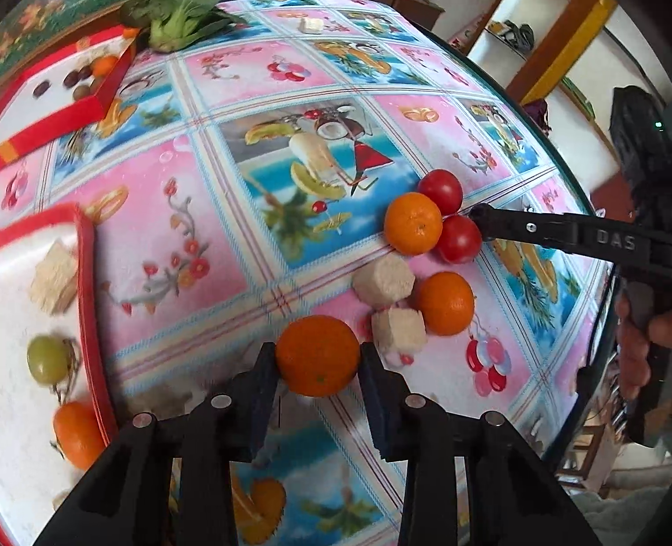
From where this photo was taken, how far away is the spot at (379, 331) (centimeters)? 12.8
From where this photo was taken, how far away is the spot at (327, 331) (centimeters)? 10.3
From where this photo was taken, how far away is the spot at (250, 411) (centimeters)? 6.9
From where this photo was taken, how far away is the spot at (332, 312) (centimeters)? 14.1
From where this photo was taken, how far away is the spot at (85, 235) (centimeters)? 9.6
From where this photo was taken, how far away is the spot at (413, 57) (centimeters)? 30.2
